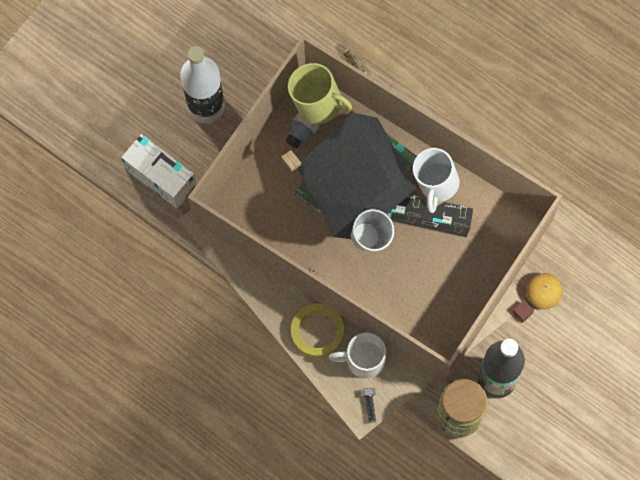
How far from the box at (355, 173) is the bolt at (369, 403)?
0.45 m

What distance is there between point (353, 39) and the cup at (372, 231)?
1.33 m

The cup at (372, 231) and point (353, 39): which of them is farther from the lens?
point (353, 39)

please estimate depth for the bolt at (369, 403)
3.87 m

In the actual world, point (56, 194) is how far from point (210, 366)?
0.59 m

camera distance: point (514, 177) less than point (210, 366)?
yes

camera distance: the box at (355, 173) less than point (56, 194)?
yes

